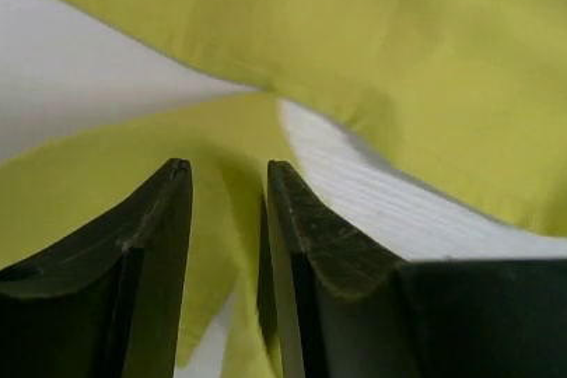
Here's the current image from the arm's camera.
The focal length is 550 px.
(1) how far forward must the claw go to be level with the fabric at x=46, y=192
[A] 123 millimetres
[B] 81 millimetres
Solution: B
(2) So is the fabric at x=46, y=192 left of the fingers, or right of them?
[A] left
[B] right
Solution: A
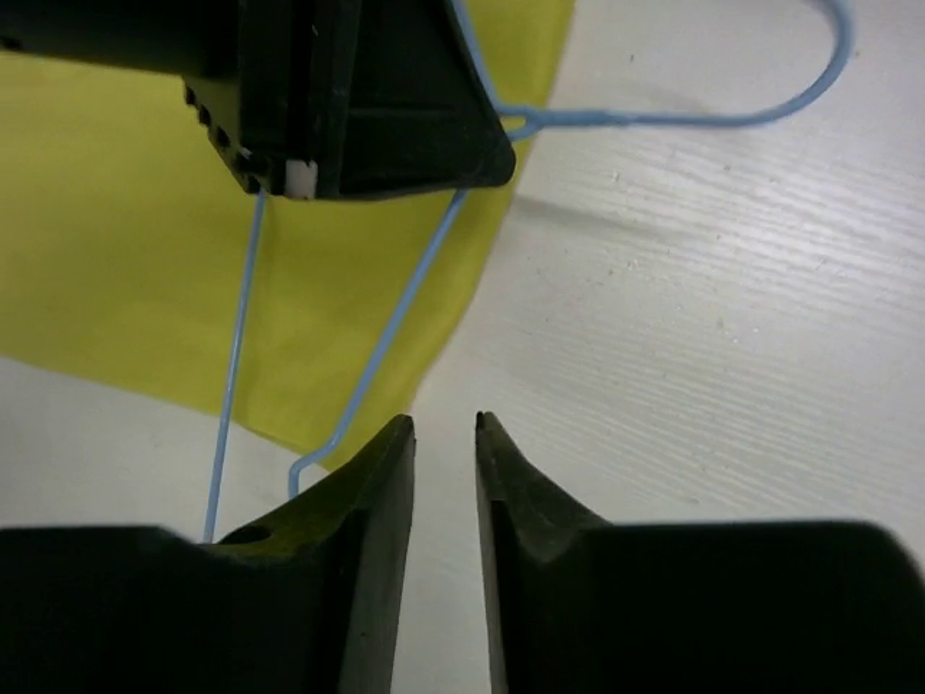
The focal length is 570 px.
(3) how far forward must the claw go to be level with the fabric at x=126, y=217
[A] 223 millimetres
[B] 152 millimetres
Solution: B
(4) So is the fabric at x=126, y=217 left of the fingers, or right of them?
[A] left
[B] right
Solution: A
